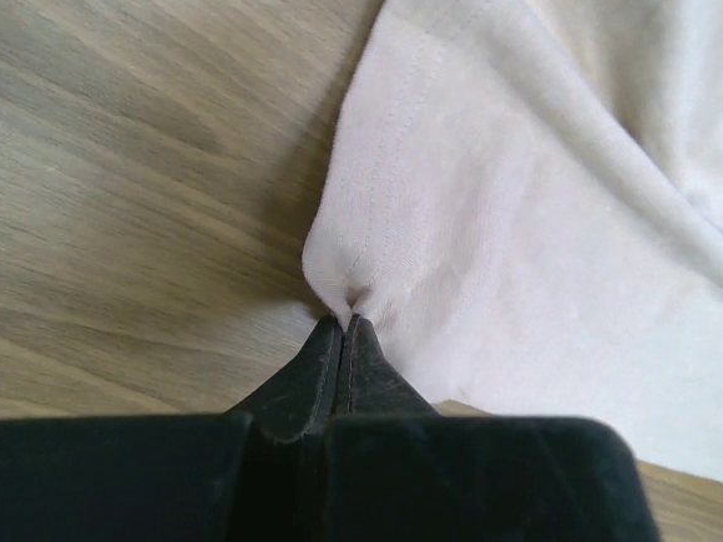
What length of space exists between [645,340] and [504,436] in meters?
0.230

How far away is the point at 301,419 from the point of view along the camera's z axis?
74 millimetres

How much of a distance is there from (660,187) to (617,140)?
31mm

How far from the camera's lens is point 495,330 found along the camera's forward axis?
0.194 metres

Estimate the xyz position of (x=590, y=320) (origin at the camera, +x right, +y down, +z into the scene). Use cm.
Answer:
(9.9, 2.2, 21.0)

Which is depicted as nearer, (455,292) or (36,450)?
(36,450)

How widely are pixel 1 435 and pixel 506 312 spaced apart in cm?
17.9

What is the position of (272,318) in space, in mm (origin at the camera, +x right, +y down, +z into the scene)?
(-29, 15, 159)

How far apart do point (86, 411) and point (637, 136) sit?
20.9cm

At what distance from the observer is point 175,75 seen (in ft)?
0.403

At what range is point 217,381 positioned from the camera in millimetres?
162

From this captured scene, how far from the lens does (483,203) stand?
0.168m

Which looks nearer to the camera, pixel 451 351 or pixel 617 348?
pixel 451 351

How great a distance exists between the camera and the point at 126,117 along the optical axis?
12.3 centimetres

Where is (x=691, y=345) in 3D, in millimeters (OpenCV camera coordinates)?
(164, 37, 238)

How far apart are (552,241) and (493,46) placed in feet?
0.251

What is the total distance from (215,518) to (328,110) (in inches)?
4.83

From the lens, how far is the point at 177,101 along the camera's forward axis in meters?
0.125

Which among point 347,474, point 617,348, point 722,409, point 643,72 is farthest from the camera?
point 722,409

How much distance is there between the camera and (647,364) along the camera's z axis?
234 mm

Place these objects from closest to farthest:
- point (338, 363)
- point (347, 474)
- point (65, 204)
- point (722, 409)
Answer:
point (347, 474) → point (338, 363) → point (65, 204) → point (722, 409)

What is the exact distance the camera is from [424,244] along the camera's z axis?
6.62 inches

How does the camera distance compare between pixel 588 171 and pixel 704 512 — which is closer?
pixel 588 171
